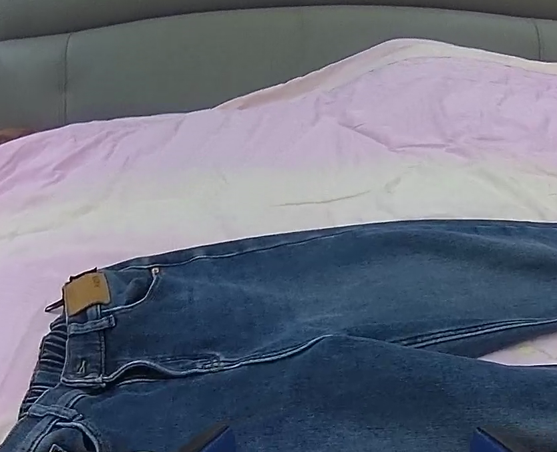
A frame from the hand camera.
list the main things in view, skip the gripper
jeans, pink and cream bedding, grey headboard
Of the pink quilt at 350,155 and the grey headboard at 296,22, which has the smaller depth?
pink quilt
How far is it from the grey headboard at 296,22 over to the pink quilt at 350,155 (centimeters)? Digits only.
56.7
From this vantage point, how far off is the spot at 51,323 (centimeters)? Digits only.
47.8
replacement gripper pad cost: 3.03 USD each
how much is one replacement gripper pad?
3.03 USD
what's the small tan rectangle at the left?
a waistband patch label
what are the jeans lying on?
The jeans are lying on the pink and cream bedding.
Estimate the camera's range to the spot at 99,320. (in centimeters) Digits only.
44.0
